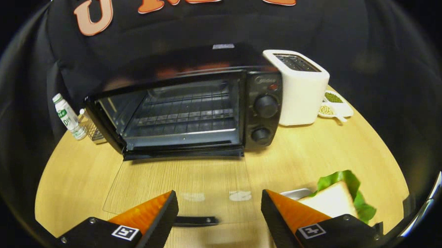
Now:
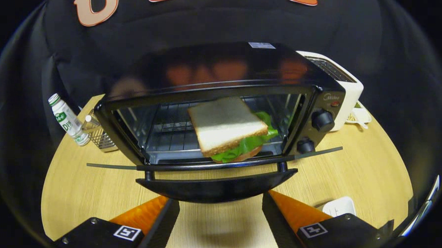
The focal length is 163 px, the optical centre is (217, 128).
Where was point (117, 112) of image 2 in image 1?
[99, 102]
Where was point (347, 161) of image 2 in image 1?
[320, 155]
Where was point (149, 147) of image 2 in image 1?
[126, 135]
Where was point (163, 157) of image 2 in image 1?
[138, 144]
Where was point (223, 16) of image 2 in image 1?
[205, 23]
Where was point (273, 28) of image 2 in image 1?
[253, 31]
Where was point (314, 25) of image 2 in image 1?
[294, 25]
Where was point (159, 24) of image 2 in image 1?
[149, 34]
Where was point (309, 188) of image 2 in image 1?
[270, 177]
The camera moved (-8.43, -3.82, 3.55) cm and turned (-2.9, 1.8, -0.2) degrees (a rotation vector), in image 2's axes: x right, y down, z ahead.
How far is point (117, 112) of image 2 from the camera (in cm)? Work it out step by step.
In image 1: (99, 102)
Lens distortion: too large to triangulate
Depth by eye ≈ 17.7 cm
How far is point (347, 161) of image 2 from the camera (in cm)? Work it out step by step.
In image 1: (320, 155)
Lens distortion: too large to triangulate
Depth by eye ≈ 28.3 cm
